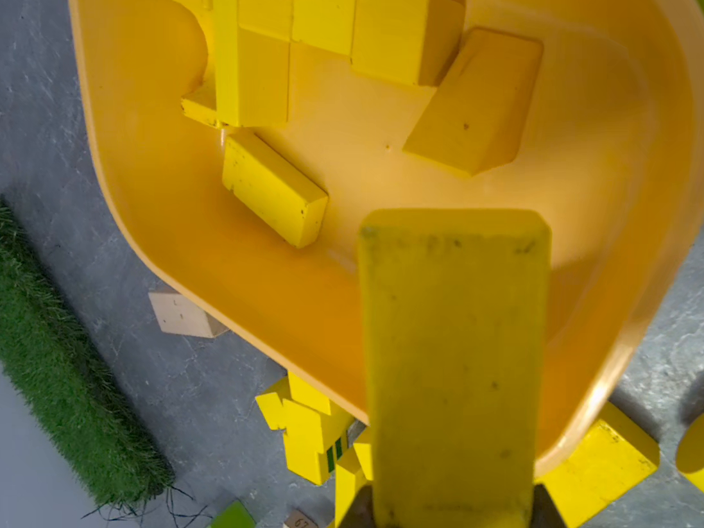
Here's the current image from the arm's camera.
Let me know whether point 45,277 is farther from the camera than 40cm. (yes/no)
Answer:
yes
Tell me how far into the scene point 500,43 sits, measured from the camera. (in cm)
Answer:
About 15.3cm from the camera.
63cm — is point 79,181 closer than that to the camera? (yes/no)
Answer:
yes
